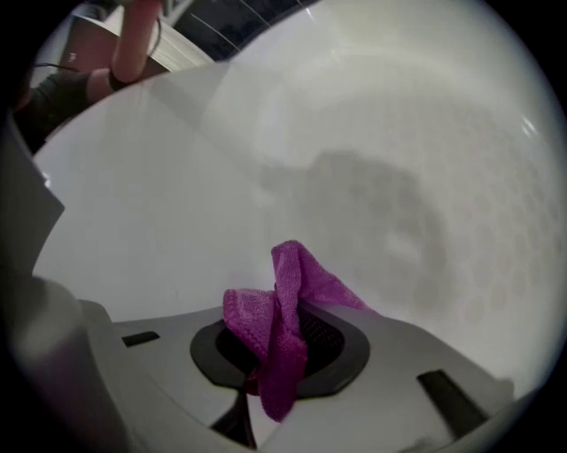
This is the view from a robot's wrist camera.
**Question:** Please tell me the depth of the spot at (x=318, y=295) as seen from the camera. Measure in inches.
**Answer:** I'd estimate 4 in.

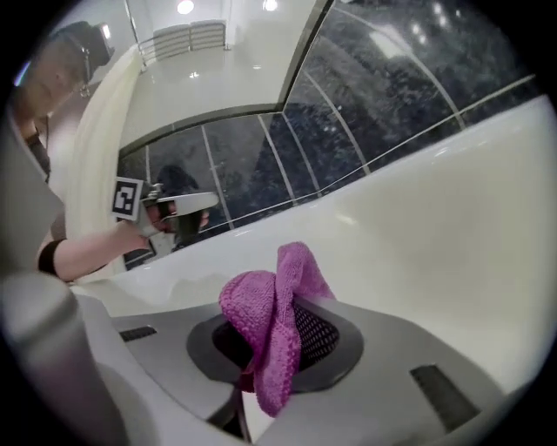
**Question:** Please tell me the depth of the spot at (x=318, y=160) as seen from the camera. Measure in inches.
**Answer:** I'd estimate 17 in.

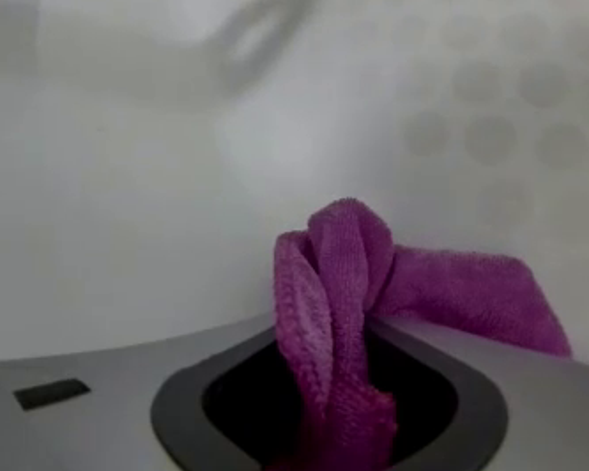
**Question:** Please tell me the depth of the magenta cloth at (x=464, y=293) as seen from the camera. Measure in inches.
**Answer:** I'd estimate 4 in.

